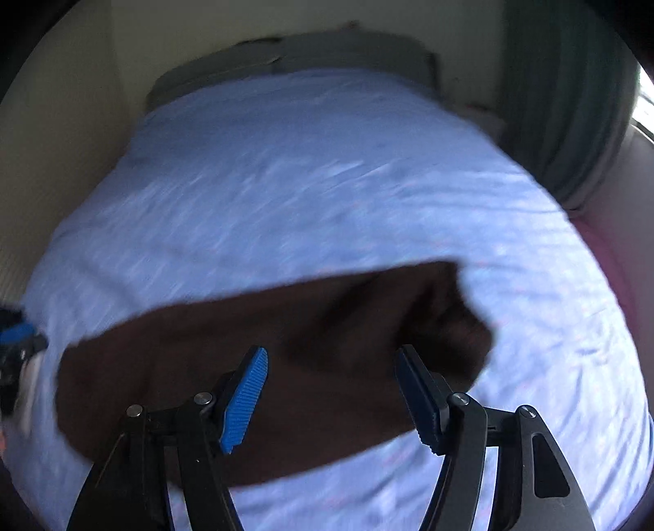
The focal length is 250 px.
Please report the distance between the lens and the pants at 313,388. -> About 20.5 cm.
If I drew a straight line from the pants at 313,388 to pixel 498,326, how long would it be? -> Straight line: 21.8 cm.
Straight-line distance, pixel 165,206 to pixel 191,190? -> Around 6.6 cm, point to point.
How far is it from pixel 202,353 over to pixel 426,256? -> approx 28.6 cm
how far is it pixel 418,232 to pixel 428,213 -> The distance is about 5.4 cm.
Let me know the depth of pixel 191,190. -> 43.9 cm.
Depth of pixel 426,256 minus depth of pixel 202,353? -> by 8.9 cm
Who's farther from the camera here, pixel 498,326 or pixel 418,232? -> The more distant is pixel 418,232.
